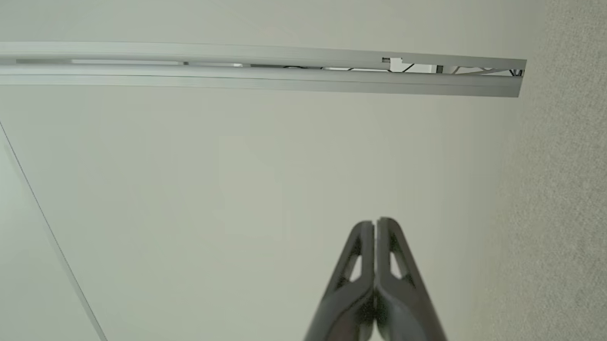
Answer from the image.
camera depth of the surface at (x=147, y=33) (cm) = 74.7
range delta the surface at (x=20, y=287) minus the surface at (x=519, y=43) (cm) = 45.0
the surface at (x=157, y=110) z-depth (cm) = 79.6
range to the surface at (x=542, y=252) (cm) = 27.3
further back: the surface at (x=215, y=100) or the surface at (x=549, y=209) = surface at (x=215, y=100)
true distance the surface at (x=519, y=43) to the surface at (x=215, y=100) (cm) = 56.1
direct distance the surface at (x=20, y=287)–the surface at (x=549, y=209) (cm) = 123.5
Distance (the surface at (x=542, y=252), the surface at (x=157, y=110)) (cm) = 72.2
